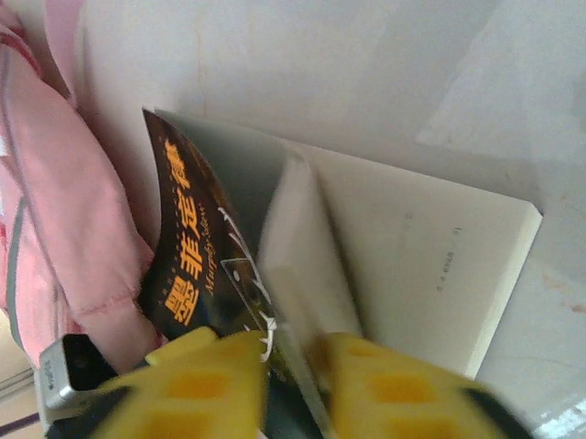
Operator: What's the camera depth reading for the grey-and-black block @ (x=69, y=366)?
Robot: Depth: 22.6 centimetres.
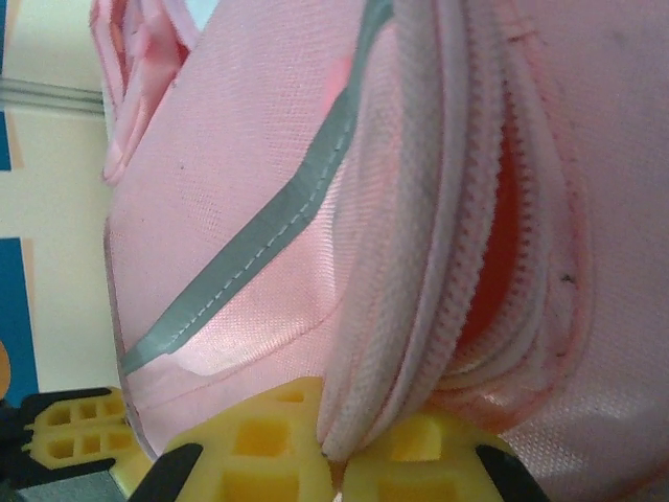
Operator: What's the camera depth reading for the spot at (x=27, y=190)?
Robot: Depth: 66.0 centimetres.
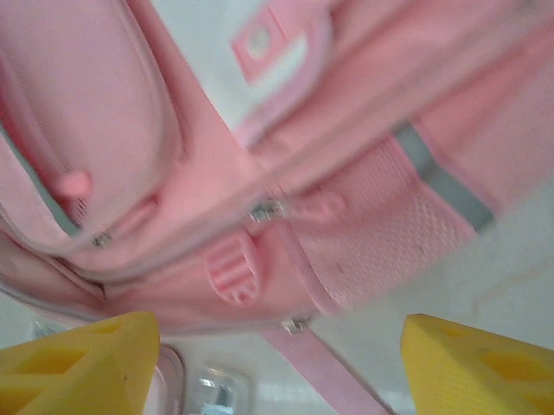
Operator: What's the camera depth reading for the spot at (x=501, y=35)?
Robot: Depth: 13.2 centimetres.
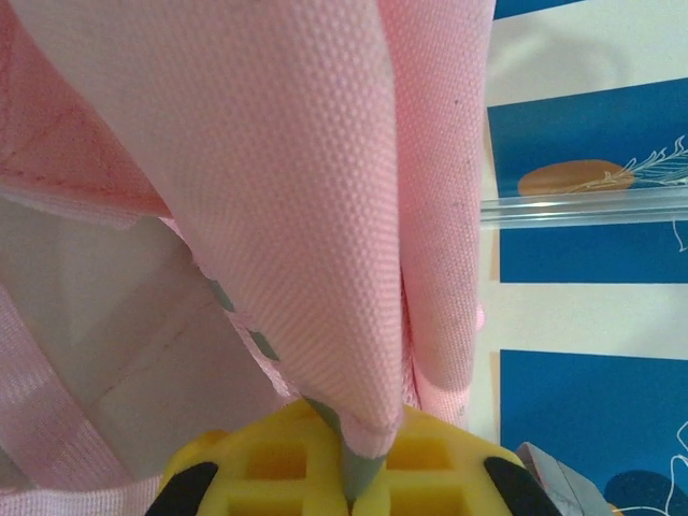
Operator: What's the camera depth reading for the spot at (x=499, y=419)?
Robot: Depth: 64.9 centimetres.
